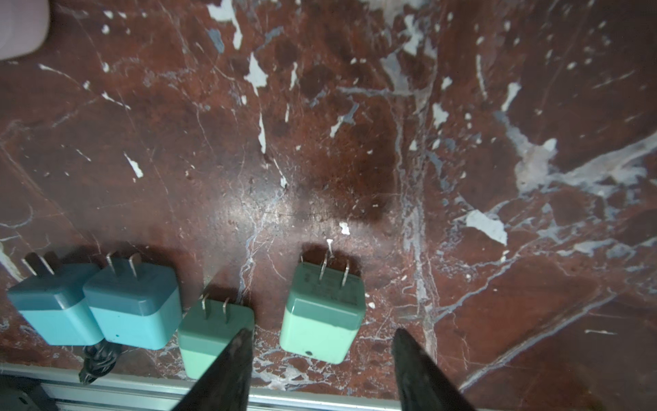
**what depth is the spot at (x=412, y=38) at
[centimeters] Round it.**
9 cm, roughly.

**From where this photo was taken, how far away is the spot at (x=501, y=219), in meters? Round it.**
Close to 0.12 m.

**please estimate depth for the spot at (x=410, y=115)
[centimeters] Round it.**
Around 10 cm.

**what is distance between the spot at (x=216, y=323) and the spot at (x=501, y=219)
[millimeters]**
Close to 171 mm.

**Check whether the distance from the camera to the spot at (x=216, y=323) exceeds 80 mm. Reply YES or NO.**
YES.

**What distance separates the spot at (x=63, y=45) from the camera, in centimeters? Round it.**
10 cm.

